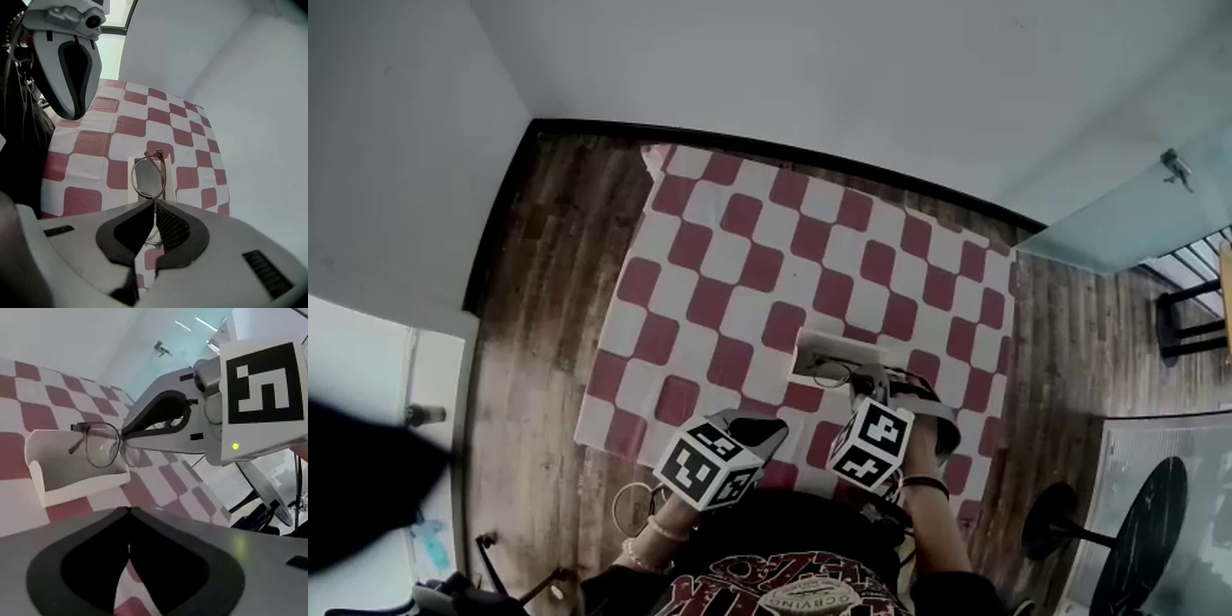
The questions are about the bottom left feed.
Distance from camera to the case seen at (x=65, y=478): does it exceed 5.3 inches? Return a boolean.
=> True
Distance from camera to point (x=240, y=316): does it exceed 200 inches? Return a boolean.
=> False
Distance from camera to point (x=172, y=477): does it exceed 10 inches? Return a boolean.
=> True
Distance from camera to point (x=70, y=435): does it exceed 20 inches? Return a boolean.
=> False
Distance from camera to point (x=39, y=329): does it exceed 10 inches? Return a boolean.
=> True
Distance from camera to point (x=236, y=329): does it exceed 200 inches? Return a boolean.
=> False
